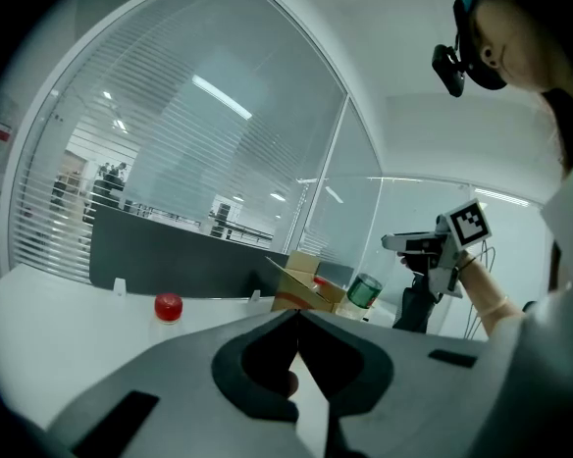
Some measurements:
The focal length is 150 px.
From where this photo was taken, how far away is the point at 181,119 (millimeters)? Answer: Approximately 393 mm.
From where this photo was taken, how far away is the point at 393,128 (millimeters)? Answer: Approximately 1659 mm.
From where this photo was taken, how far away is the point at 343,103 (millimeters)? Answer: Approximately 924 mm.
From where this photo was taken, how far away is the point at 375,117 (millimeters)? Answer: Approximately 1326 mm.
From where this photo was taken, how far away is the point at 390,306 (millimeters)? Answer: Approximately 1246 mm.
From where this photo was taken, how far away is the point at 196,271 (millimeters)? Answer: Approximately 477 mm.
